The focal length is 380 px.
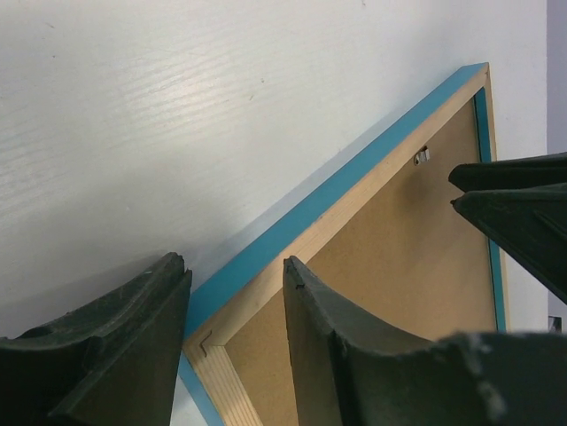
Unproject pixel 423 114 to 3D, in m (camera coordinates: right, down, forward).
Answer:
(0.093, -0.066, 0.267)

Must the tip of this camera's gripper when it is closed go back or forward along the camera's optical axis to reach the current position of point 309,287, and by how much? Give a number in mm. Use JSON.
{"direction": "back", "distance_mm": 43}

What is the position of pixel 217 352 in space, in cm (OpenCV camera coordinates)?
(-2.7, 5.6, 15.2)

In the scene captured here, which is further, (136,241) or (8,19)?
(136,241)

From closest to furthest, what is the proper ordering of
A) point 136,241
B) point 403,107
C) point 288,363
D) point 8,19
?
point 8,19 → point 136,241 → point 288,363 → point 403,107

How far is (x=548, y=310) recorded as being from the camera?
77.8 cm

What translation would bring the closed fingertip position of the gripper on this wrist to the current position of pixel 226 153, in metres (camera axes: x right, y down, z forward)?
(-0.004, -0.044, 0.014)

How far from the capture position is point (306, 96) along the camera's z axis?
19.7cm

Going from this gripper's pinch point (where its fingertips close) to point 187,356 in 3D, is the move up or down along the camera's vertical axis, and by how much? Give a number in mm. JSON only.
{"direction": "down", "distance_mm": 35}

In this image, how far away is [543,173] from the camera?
26.3 centimetres

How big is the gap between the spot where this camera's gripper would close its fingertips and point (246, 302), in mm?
21

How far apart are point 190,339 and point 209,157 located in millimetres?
72

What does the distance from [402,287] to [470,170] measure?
9.3cm

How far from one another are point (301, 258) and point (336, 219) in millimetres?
30

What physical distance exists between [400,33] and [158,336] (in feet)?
0.811

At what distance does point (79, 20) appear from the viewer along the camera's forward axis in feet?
0.376

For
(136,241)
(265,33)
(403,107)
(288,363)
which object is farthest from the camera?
(403,107)

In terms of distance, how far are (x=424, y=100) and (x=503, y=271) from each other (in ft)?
0.807

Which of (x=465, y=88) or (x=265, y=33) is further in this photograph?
(x=465, y=88)

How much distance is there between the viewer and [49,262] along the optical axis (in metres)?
0.113

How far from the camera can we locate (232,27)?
159mm

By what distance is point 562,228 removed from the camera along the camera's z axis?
0.207 m

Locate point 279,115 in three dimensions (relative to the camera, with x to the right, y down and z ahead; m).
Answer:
(-0.002, -0.046, 0.184)

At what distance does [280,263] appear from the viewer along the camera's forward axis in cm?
17.0

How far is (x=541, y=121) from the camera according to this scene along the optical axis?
0.563 m

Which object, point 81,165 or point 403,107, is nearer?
point 81,165

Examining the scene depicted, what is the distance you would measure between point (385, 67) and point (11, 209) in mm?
224
